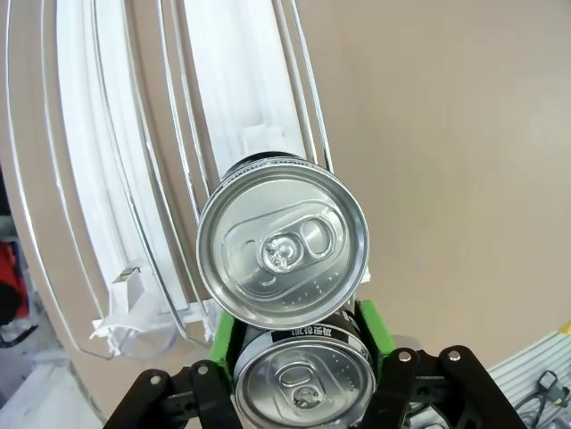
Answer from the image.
Input: Pick the nearer of pixel (180, 46) and the can at pixel (303, 386). Use a full sentence.
Output: For pixel (180, 46) versus the can at pixel (303, 386), closer to the camera is the can at pixel (303, 386).
Input: Pick the nearer of pixel (271, 88) and pixel (318, 234). Use a full sentence.
Output: For pixel (271, 88) versus pixel (318, 234), closer to the camera is pixel (318, 234).
Input: Pick the nearer of pixel (541, 146) and pixel (40, 15). Use a full sentence.
Output: For pixel (541, 146) versus pixel (40, 15), closer to the camera is pixel (40, 15).
Input: What's the range from the camera to pixel (220, 36) (metres)? Tell me briefly.
Output: Pixel (220, 36) lies at roughly 0.211 metres from the camera.
Input: How far is pixel (409, 97) from where the picture was taken (metres)? Tell me briefly.
Output: Pixel (409, 97) is at a depth of 0.237 metres.
Input: For the log: distance between the can at pixel (303, 386) and pixel (271, 88) (metres)? Use a full sentence.
Output: In the real scene, the can at pixel (303, 386) and pixel (271, 88) are separated by 0.194 metres, point to point.
Input: Can you measure pixel (541, 146) to pixel (409, 97) (metres)? Use a full sentence.
Output: The vector from pixel (541, 146) to pixel (409, 97) has a length of 0.166 metres.
